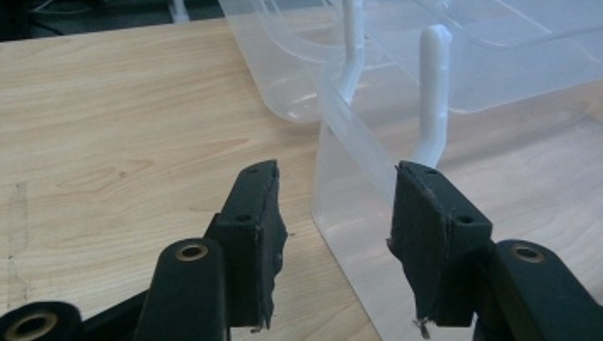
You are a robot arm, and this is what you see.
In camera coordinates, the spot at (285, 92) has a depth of 11.0 in.
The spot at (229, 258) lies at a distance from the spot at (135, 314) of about 0.8 in.
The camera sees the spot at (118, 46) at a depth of 14.2 in.
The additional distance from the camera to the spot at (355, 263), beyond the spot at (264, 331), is 1.3 in.
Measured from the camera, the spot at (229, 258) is 3.1 in away.
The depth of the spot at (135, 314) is 2.7 in.
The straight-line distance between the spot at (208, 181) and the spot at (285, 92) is 3.4 in.
